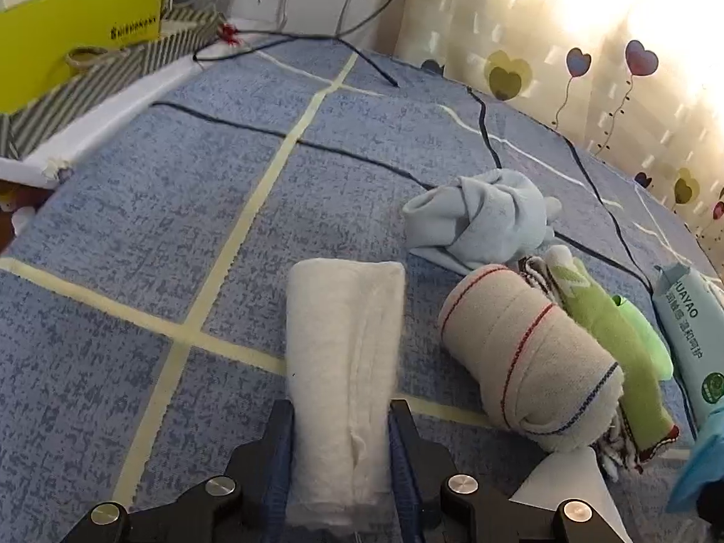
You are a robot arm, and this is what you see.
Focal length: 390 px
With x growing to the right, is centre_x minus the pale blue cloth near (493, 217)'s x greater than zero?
No
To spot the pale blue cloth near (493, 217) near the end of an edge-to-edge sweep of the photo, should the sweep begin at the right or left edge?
Left
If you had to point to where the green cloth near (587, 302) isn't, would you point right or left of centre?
Left
